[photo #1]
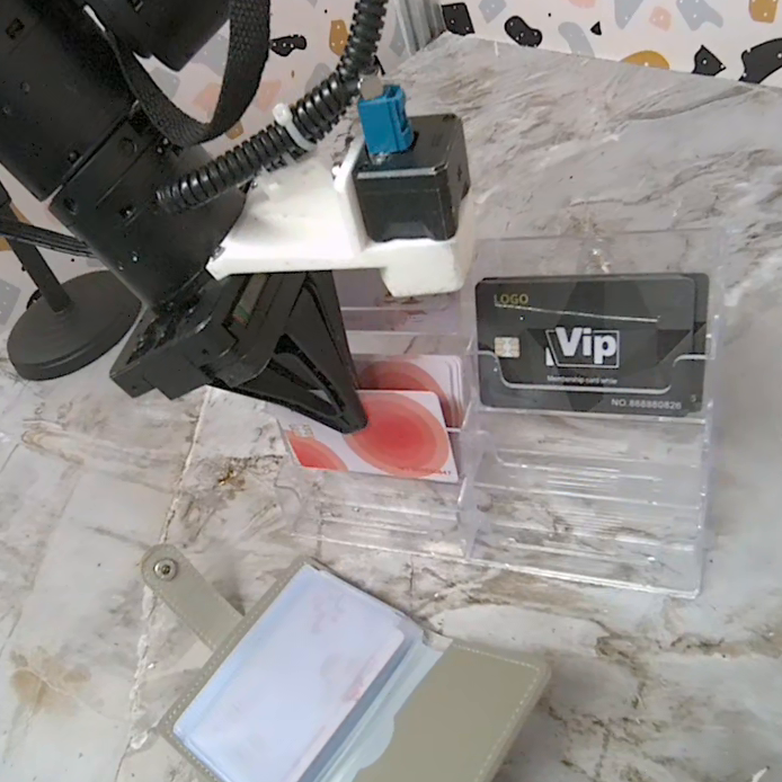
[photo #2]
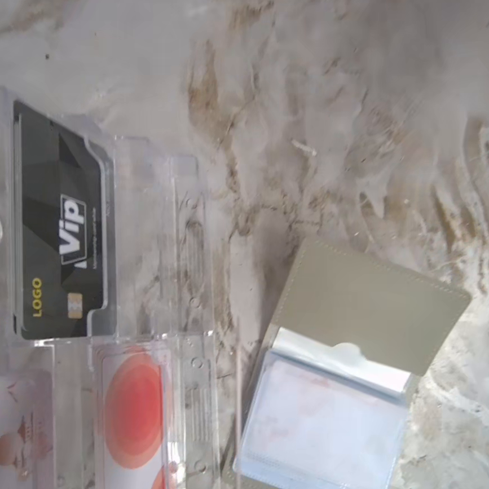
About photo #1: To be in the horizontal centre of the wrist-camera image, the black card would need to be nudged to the left.
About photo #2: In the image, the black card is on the left.
